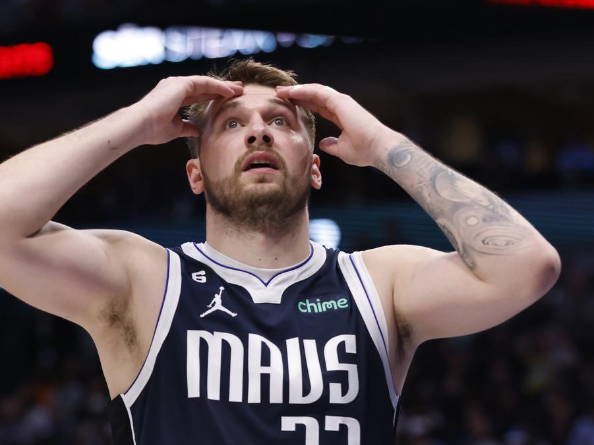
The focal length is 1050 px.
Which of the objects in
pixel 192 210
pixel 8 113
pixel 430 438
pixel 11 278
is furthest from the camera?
pixel 8 113

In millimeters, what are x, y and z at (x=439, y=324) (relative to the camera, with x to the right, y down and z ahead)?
(427, 306, 3169)

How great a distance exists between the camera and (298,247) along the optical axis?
10.9 ft

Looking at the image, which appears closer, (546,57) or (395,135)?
(395,135)

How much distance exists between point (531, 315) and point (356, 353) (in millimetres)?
8136

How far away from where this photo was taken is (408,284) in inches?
126

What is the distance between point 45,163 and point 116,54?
36.1ft

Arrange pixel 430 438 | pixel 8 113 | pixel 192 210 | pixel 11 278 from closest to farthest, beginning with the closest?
pixel 11 278, pixel 430 438, pixel 192 210, pixel 8 113

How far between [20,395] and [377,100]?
7421mm

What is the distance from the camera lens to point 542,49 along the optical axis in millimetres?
13677

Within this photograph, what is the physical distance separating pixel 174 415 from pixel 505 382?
24.7 ft

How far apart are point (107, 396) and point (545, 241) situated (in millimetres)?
1362

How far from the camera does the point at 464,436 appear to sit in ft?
31.3

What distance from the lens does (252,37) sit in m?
12.8

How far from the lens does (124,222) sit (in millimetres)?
14218

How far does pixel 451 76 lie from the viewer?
15127 mm

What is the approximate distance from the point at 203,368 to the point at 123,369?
0.81 ft

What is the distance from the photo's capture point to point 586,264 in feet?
39.7

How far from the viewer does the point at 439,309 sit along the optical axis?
312 centimetres

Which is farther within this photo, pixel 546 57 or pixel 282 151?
pixel 546 57

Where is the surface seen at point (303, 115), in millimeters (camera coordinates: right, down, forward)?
(21, -348, 3409)

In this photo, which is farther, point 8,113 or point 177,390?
point 8,113

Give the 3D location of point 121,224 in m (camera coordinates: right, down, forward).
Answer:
(-2.39, 0.02, 14.20)
